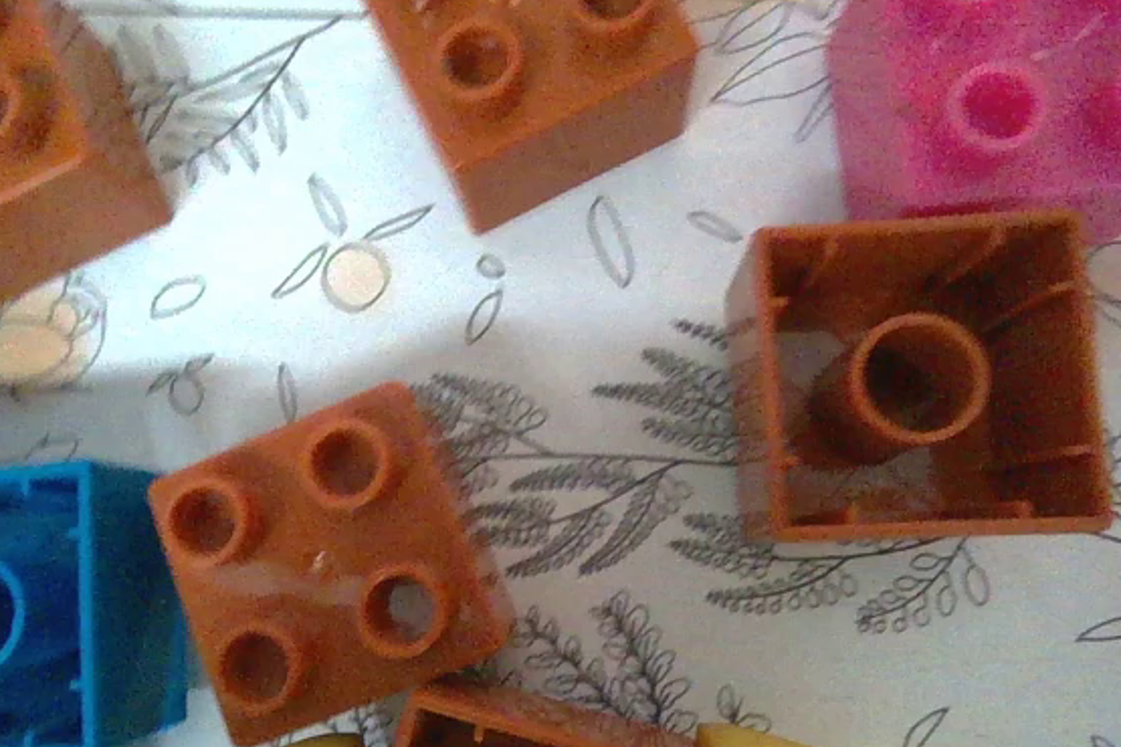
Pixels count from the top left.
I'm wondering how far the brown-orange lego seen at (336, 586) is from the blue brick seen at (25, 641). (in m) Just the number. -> 0.035
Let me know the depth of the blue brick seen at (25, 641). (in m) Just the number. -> 0.085
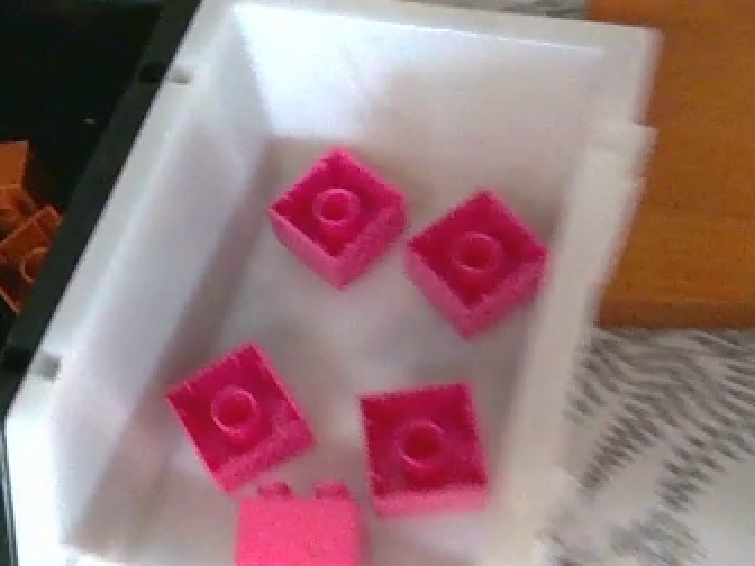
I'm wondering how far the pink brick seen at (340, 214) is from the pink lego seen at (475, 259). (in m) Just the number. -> 0.047
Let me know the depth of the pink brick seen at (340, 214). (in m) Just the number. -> 0.281
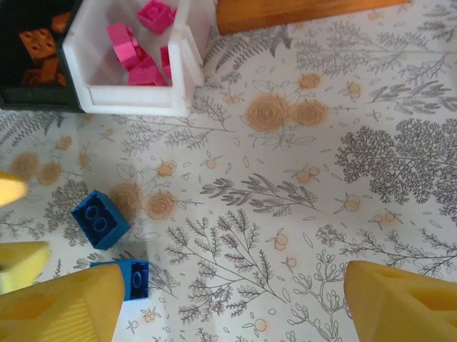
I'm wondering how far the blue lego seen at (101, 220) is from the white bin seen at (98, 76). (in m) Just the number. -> 0.160
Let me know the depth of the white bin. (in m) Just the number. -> 0.307
